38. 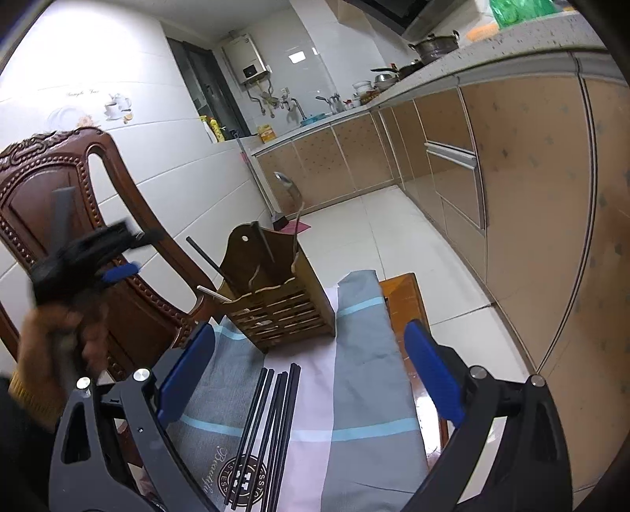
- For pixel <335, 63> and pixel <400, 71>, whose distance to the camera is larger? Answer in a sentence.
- Depth comparison of pixel <335, 63> and pixel <400, 71>: the farther is pixel <335, 63>.
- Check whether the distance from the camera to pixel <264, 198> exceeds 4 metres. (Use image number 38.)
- no
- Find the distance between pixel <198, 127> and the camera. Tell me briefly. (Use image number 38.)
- Pixel <198, 127> sits 1.33 metres from the camera.
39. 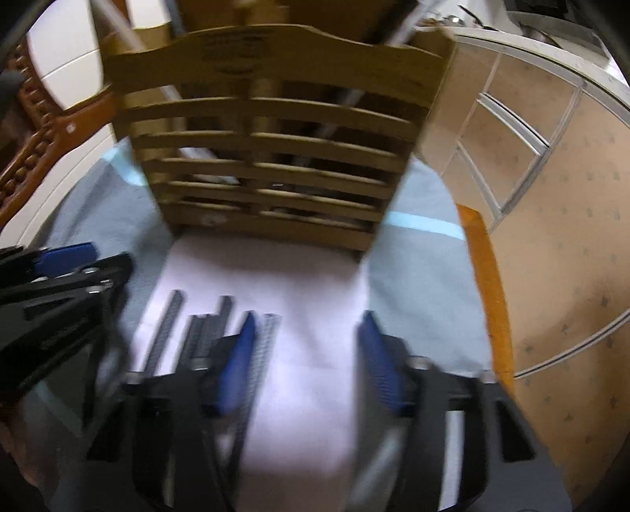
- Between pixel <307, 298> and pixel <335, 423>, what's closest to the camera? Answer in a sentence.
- Measured from the camera, the closer of pixel <307, 298> and pixel <335, 423> is pixel <335, 423>.
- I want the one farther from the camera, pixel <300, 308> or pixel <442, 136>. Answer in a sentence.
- Between pixel <442, 136> and pixel <300, 308>, the one that lies farther from the camera is pixel <442, 136>.
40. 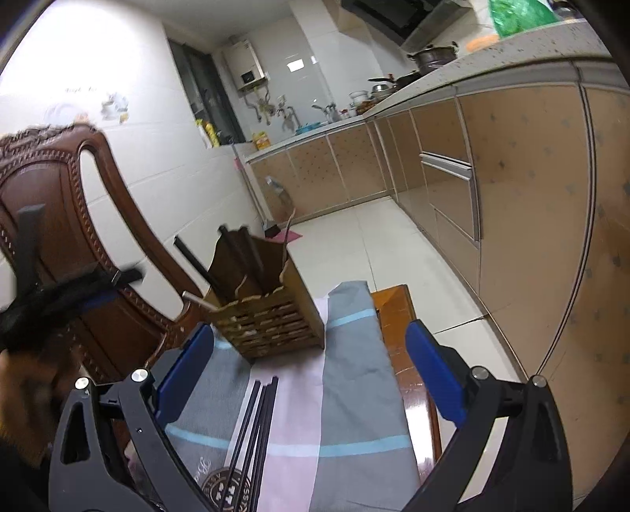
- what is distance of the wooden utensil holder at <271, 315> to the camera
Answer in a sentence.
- The distance from the camera to the wooden utensil holder at <271, 315> is 0.32 metres.
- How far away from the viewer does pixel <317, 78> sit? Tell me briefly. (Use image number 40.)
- The image puts pixel <317, 78> at a depth of 2.05 metres.
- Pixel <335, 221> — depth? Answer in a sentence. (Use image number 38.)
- The estimated depth of pixel <335, 221> from the camera is 1.96 metres.
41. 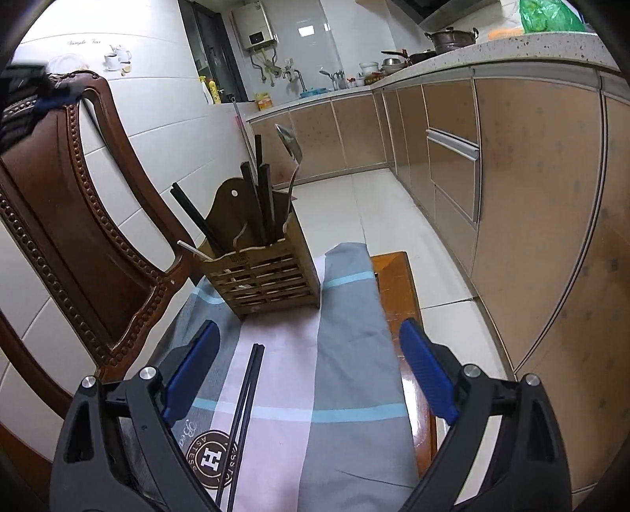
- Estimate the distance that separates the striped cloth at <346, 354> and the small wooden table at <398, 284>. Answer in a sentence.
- The estimated distance from the small wooden table at <398, 284> to the striped cloth at <346, 354> is 0.14 metres.
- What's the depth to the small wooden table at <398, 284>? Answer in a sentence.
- The camera sees the small wooden table at <398, 284> at a depth of 0.35 metres.
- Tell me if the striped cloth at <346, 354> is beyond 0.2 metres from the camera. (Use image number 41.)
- yes
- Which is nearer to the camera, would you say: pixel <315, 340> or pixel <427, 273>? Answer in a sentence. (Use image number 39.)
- From the camera's viewpoint, the closer of pixel <315, 340> and pixel <427, 273> is pixel <315, 340>.
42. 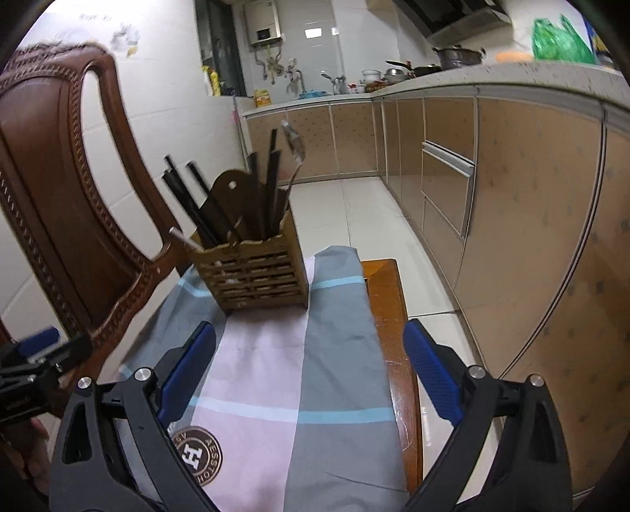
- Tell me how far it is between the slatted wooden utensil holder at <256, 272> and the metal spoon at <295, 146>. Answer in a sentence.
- Measured in 3D, the distance from the slatted wooden utensil holder at <256, 272> to the metal spoon at <295, 146> is 0.17 metres.
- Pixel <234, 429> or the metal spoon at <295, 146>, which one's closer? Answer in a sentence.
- Of the metal spoon at <295, 146> and pixel <234, 429>, the one in front from the camera's view is pixel <234, 429>.
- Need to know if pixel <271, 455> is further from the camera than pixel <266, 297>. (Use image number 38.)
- no
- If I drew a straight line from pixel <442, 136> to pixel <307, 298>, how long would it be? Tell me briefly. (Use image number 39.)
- The distance from pixel <442, 136> to pixel <307, 298> is 1.10 metres.
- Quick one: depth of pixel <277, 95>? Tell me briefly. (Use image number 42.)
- Pixel <277, 95> appears at a camera distance of 2.17 metres.
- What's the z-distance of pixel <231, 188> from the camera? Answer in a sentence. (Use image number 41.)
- Seen from the camera, pixel <231, 188> lies at a depth of 0.32 metres.
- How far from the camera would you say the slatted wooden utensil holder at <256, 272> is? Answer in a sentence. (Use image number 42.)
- In camera coordinates, the slatted wooden utensil holder at <256, 272> has a depth of 0.31 metres.
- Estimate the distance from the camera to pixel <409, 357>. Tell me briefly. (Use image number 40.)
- Along the camera's viewing axis, pixel <409, 357> is 0.28 metres out.
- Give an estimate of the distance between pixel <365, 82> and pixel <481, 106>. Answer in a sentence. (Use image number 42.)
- The actual distance between pixel <365, 82> and pixel <481, 106> is close to 1.69 metres.
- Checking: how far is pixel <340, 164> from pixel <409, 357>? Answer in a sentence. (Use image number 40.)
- A straight line from pixel <340, 164> to pixel <409, 357> would be 2.03 metres long.
